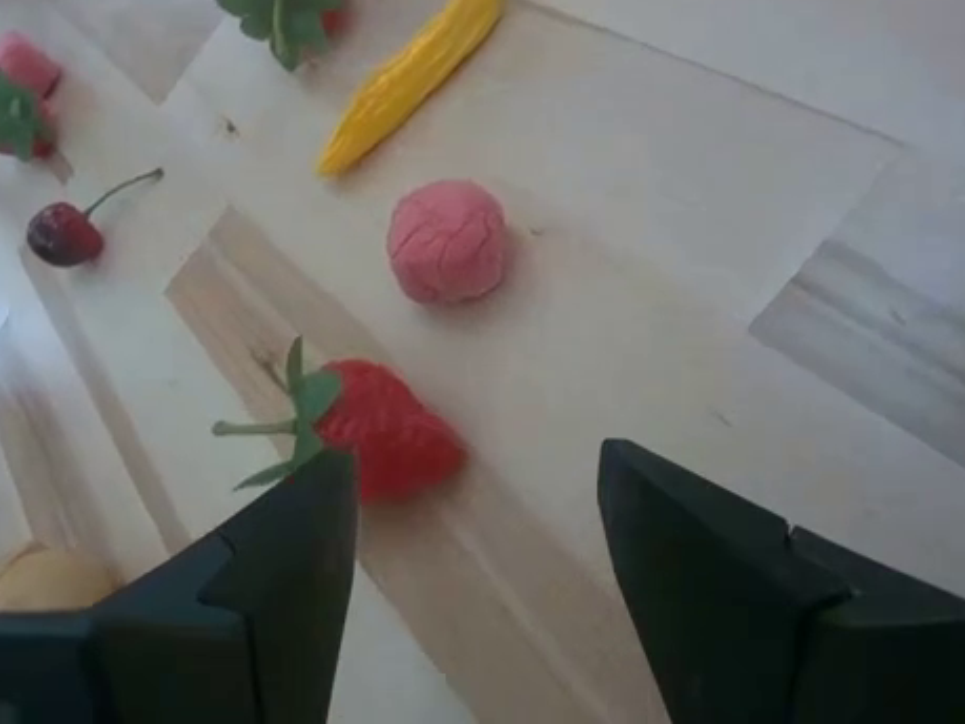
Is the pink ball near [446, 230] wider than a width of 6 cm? Nope.
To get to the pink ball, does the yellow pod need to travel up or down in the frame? down
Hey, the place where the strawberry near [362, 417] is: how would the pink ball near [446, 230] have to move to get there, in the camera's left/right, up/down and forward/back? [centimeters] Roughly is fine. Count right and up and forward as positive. (-2, -4, -1)
